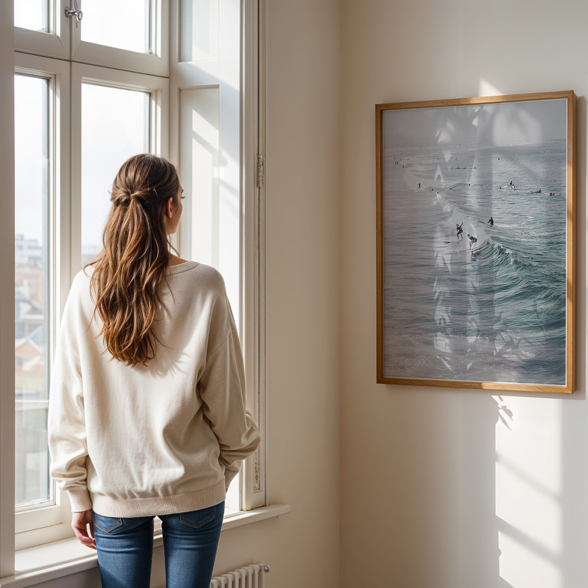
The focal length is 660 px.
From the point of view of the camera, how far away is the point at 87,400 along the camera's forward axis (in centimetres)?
154

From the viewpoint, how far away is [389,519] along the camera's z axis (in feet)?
8.41

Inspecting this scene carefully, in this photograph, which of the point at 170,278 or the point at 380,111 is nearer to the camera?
the point at 170,278

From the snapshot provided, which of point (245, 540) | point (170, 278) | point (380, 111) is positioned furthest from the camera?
point (380, 111)

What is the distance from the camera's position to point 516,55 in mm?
2385

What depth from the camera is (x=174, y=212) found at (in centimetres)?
161

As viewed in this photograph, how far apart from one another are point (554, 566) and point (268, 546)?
1.01 meters

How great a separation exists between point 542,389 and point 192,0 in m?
1.79

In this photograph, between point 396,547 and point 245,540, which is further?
point 396,547

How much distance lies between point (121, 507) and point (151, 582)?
45 cm

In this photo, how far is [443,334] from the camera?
8.13 feet

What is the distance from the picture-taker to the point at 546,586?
233 cm

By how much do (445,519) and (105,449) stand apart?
1.46 m

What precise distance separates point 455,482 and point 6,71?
1.99 metres

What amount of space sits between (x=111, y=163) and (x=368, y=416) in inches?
53.1

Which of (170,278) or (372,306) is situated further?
(372,306)

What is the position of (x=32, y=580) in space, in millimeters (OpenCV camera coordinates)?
(-614, 671, 1553)

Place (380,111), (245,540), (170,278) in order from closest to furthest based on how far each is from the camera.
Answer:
(170,278), (245,540), (380,111)

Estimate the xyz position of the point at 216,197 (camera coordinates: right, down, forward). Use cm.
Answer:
(-25, -32, 218)

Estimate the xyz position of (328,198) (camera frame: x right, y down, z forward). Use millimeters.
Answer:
(132, -368, 2566)

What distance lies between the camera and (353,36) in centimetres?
262

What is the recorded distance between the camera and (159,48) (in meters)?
2.17

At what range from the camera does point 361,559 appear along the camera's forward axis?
2617mm
